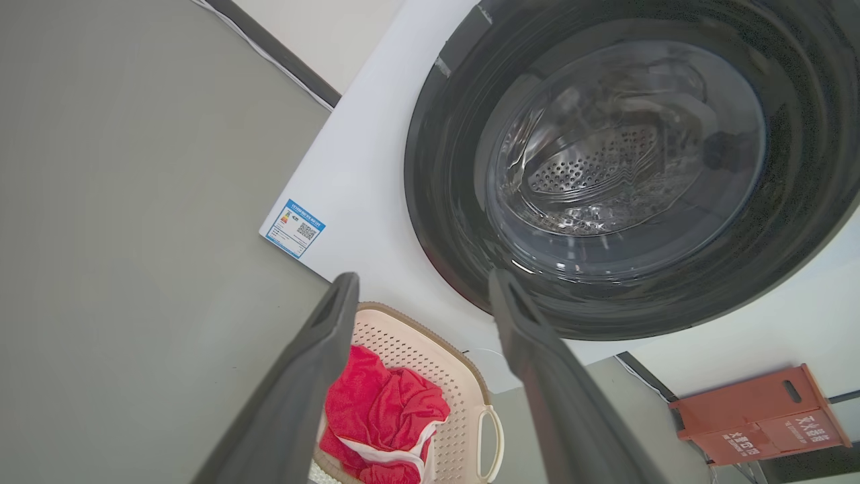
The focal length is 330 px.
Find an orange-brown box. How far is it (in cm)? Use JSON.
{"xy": [758, 413], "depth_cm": 92.7}
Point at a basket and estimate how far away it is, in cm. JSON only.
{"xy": [410, 339], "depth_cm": 56.8}
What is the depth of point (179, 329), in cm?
46.1
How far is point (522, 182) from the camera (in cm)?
45.7
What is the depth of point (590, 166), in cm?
43.5
